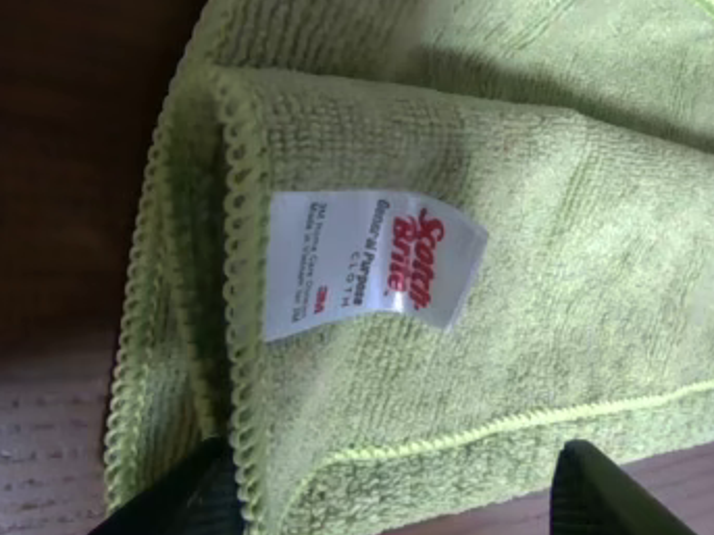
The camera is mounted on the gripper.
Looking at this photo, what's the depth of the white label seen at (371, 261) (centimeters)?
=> approximately 10.6 cm
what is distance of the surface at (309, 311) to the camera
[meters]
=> approximately 0.099 m
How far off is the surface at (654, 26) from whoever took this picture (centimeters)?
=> approximately 14.9 cm
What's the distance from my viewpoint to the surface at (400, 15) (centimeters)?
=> approximately 10.9 cm
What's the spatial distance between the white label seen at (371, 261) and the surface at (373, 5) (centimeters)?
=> approximately 4.0 cm
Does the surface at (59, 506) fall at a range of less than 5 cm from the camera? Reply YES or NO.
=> NO
